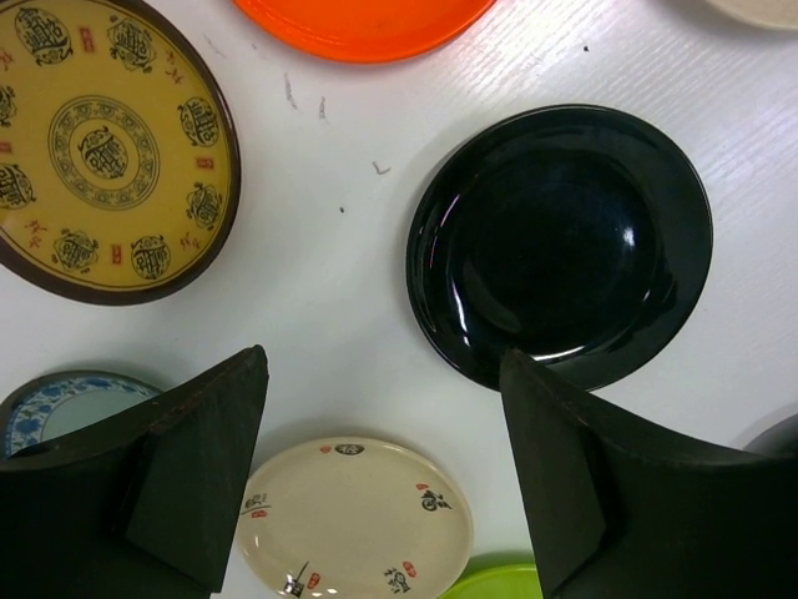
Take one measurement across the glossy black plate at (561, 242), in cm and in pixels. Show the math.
Physical span ≈ 14.8 cm
Edges: (408, 247), (711, 247)
Span in pixels = 711 - 408 = 303 px
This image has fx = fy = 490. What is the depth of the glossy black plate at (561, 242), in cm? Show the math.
Distance = focal length × physical span / span in pixels = 490 × 14.8 / 303 = 23.9 cm
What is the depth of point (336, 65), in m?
0.228
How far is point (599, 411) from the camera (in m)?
0.094
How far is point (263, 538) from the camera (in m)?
0.325
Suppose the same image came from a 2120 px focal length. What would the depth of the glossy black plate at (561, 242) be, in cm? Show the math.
Distance = focal length × physical span / span in pixels = 2120 × 14.8 / 303 = 103.6 cm
